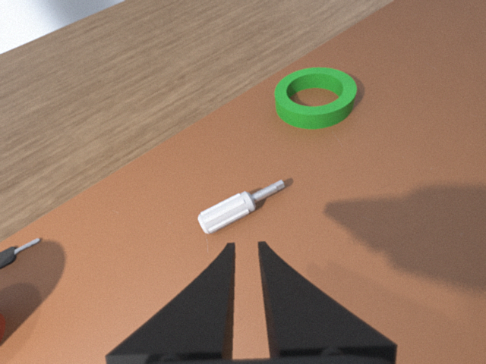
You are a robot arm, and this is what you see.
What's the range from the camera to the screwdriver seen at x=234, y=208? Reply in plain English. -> The distance from the camera to the screwdriver seen at x=234, y=208 comes out to 25.9 cm.
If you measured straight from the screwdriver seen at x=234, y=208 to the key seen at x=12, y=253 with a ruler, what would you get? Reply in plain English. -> As the crow flies, the screwdriver seen at x=234, y=208 to the key seen at x=12, y=253 is 27.0 cm.
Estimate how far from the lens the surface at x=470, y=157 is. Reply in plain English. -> The surface at x=470, y=157 lies at roughly 27.2 cm from the camera.
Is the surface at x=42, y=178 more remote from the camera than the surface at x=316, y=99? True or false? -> true
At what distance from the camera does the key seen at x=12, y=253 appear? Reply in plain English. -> The camera sees the key seen at x=12, y=253 at a depth of 29.7 cm.
